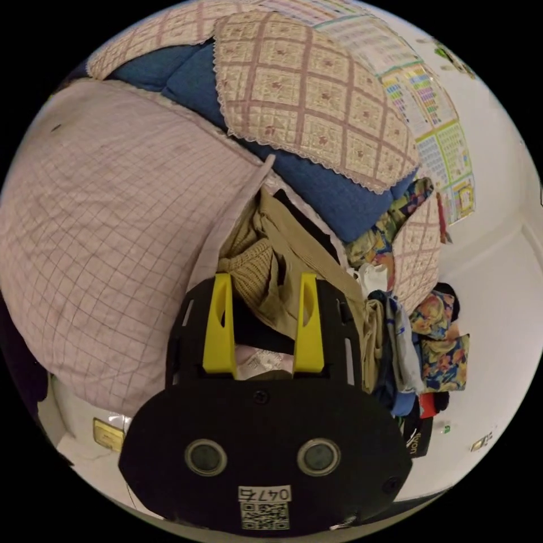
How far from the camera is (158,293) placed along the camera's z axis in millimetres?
201

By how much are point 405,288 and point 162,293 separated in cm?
150.4

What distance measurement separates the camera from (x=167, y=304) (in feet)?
0.670

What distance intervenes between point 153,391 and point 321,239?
0.672m

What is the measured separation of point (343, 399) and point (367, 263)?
3.214 feet

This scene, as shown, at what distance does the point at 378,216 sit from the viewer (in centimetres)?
79.4

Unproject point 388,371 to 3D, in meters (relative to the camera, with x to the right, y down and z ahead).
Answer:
(0.359, 0.297, 0.357)

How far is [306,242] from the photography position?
1.522ft

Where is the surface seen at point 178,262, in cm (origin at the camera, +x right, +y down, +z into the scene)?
(-15.8, -2.0, 23.9)

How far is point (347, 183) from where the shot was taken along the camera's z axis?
1.982 ft

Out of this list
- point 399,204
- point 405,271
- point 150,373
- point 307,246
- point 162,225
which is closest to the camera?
point 150,373

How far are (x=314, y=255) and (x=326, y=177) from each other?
0.388 metres

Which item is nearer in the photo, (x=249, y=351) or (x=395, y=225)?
(x=249, y=351)

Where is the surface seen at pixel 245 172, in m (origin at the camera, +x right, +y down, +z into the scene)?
(-0.092, -0.341, 0.464)

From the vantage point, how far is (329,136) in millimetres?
470

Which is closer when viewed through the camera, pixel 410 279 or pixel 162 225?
pixel 162 225

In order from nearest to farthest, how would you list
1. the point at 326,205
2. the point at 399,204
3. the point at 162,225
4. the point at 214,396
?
the point at 214,396
the point at 162,225
the point at 326,205
the point at 399,204

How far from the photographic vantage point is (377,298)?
1.879ft

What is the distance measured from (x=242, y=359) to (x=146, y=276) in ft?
0.646

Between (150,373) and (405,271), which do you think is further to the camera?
(405,271)

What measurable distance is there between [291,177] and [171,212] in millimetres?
535

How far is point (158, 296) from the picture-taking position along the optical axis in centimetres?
19.9

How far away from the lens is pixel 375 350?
1.411 ft
